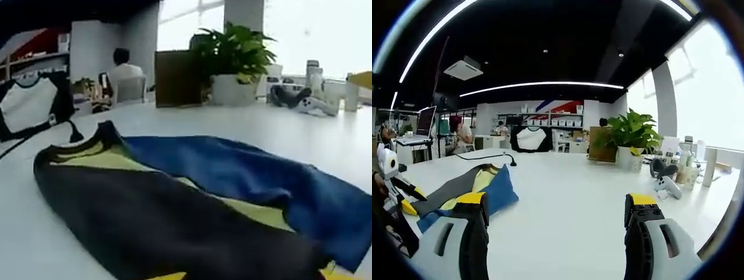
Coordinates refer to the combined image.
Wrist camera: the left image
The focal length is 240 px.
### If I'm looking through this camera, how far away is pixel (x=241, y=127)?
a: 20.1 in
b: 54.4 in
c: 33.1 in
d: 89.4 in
a

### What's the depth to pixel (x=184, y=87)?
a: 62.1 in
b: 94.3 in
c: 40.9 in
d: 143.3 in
c

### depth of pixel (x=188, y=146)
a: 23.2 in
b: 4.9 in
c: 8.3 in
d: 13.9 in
d

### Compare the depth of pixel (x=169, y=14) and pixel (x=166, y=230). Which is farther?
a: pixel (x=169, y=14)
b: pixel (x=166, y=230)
a

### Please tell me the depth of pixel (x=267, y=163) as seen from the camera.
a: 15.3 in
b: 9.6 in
b

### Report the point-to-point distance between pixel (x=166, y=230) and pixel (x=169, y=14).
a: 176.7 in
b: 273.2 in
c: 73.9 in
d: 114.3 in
a

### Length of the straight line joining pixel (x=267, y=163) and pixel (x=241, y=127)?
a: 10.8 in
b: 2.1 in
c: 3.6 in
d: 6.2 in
a

